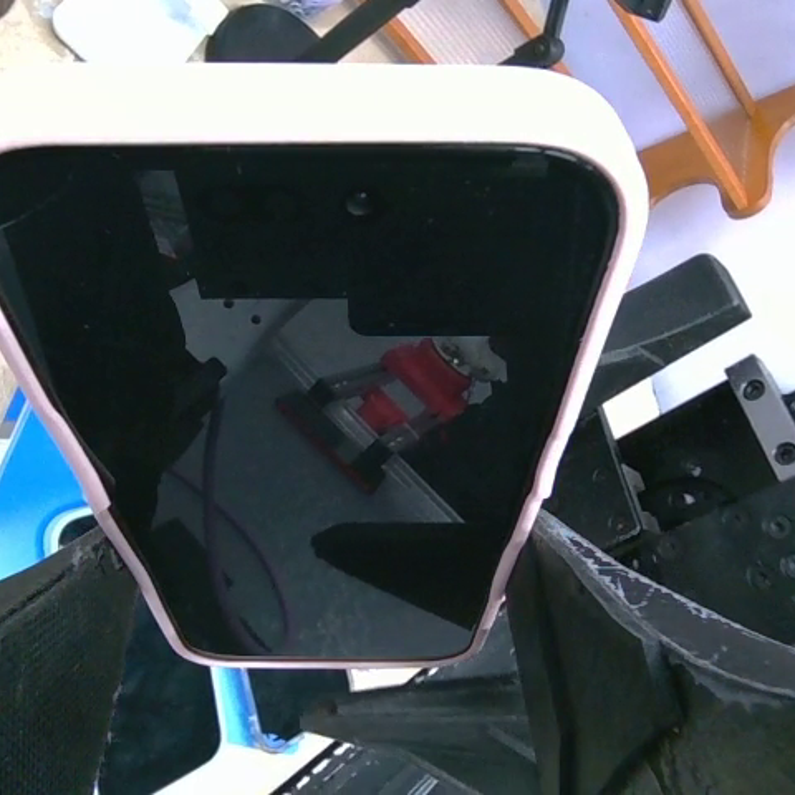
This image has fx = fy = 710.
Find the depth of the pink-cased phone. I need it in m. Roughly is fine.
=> 0.07 metres.
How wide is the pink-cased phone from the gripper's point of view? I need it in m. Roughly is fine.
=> 0.07 metres.
